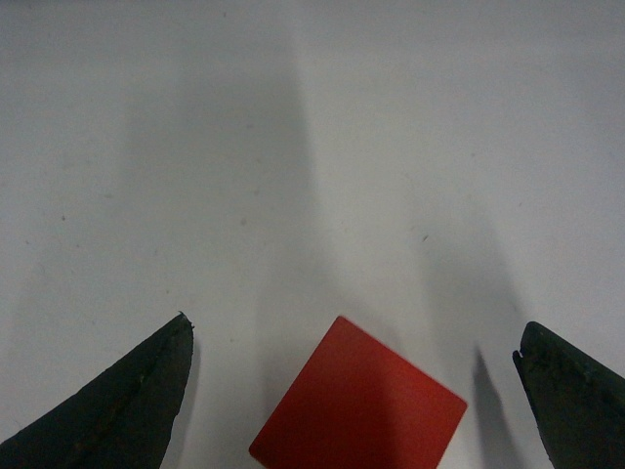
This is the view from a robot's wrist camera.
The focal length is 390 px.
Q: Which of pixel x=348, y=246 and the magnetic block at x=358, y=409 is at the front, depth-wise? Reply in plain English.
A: That's the magnetic block at x=358, y=409.
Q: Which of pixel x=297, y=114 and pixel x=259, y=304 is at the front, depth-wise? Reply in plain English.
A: That's pixel x=259, y=304.
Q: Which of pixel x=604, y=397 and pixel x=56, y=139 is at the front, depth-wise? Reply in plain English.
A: That's pixel x=604, y=397.
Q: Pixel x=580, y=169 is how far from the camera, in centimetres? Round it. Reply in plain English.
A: 15 cm from the camera.
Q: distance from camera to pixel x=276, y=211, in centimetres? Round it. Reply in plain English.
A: I'd say 13 cm.
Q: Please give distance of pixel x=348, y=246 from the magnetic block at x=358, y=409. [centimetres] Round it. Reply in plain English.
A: They're about 6 cm apart.
